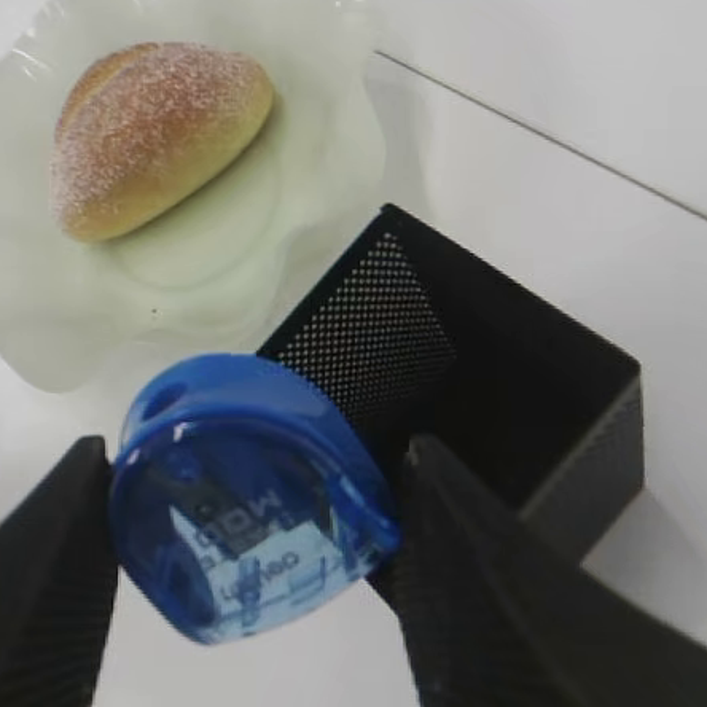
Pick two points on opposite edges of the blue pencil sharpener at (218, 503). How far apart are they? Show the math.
True size ≈ 3.8 cm
Edge pixels: (123, 566), (346, 421)
Apparent size = √((346 − 123)² + (566 − 421)²) = 266 px
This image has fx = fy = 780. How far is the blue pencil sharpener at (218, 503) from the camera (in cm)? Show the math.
Distance from the camera = focal length × true size / apparent size = 780 × 3.8 / 266 = 11.1 cm
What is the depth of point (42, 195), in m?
0.391
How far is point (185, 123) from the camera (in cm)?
32.7
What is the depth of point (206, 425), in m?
0.104
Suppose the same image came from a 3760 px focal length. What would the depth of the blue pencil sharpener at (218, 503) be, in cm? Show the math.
Distance from the camera = focal length × true size / apparent size = 3760 × 3.8 / 266 = 53.7 cm
